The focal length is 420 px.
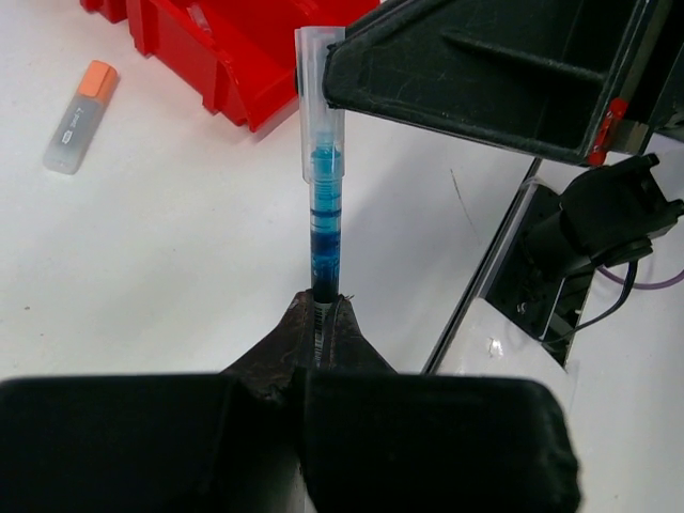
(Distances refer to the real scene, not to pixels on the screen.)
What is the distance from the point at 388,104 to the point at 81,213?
32.0 centimetres

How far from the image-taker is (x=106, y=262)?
330 millimetres

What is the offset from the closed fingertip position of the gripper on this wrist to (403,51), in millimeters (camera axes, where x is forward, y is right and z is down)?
(-42, 22, -70)

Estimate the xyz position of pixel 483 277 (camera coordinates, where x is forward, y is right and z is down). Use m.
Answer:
(0.447, 0.151, 0.018)

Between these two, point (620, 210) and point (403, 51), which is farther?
point (620, 210)

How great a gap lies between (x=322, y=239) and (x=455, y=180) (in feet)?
1.305

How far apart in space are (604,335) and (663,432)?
0.375 ft

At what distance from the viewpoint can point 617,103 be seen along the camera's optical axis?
0.399 ft

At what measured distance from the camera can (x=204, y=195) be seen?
0.381 m

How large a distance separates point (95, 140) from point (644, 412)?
24.30 inches

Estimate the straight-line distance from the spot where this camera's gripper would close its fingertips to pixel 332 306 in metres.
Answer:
0.018

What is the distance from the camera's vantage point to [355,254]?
408 millimetres

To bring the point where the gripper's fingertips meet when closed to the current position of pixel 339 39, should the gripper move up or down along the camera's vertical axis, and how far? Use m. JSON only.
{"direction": "up", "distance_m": 0.074}

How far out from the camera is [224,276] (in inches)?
14.09

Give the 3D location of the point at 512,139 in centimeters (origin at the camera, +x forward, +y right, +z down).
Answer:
(12.1, 4.9, -3.5)

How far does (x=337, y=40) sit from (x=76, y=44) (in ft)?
1.354

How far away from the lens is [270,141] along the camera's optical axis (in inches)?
16.84

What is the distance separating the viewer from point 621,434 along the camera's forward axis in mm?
432

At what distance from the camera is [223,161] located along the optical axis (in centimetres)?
40.1

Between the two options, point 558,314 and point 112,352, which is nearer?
point 112,352

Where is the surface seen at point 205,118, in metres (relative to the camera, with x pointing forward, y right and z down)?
(0.412, -0.135, -0.140)

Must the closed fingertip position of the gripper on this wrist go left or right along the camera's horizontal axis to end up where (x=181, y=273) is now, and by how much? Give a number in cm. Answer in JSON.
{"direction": "left", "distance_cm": 12.7}

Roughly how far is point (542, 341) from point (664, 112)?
36.1cm

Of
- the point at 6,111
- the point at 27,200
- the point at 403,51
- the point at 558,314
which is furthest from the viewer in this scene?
the point at 558,314

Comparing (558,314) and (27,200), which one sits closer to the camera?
(27,200)

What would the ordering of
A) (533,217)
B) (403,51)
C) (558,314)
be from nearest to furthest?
(403,51)
(558,314)
(533,217)

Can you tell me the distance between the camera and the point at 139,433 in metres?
0.032
